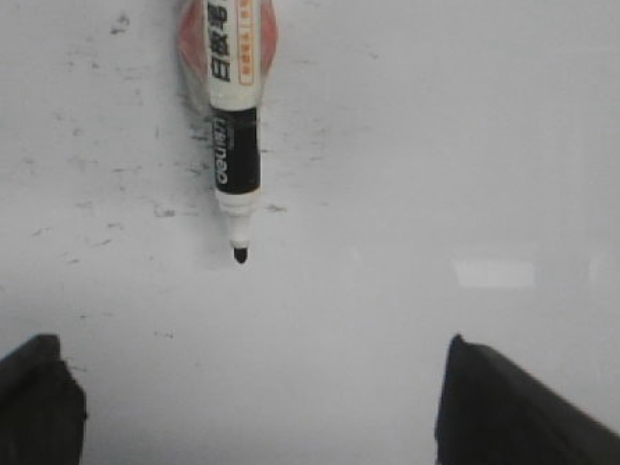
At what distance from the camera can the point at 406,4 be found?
0.215 meters

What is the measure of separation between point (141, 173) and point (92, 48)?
0.046 meters

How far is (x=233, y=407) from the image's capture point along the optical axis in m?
0.299

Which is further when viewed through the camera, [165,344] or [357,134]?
[165,344]

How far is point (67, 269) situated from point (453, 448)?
18.8 centimetres

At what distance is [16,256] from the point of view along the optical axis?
0.825 feet

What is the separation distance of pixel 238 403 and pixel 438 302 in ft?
0.317

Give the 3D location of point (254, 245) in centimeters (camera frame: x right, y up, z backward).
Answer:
(-2.1, -0.5, -25.6)

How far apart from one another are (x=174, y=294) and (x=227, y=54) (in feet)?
0.359

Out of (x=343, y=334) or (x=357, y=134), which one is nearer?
(x=357, y=134)

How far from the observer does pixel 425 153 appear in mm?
242

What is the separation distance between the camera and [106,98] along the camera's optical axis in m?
0.222

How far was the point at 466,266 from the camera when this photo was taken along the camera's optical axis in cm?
26.9

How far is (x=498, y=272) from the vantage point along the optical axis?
272 millimetres

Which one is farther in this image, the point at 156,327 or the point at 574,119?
the point at 156,327

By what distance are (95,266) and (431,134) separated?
0.133 metres

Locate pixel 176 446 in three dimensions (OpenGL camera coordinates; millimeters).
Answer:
(-61, -97, -308)

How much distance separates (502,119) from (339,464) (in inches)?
6.99

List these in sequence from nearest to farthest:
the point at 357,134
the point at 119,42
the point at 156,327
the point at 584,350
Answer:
1. the point at 119,42
2. the point at 357,134
3. the point at 156,327
4. the point at 584,350

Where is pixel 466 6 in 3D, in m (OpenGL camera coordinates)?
(0.048, 0.070, -0.216)

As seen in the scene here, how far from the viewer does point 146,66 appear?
0.218m

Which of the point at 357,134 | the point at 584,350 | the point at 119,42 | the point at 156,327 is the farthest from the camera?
the point at 584,350

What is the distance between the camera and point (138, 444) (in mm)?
305
